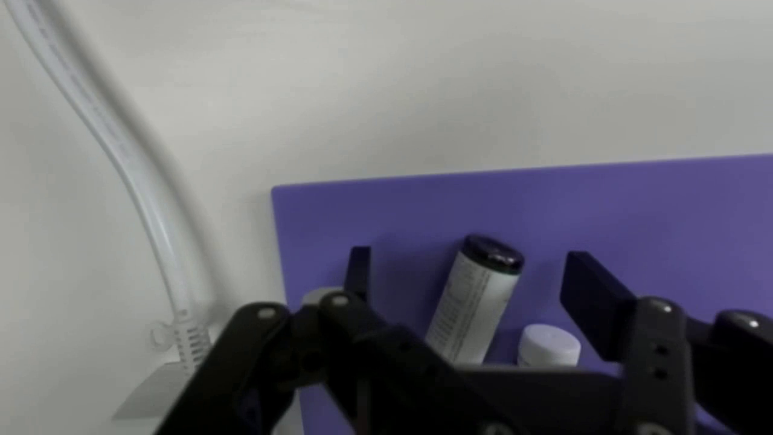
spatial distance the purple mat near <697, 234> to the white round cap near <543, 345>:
76 millimetres.
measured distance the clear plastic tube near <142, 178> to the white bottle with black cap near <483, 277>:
131 millimetres.
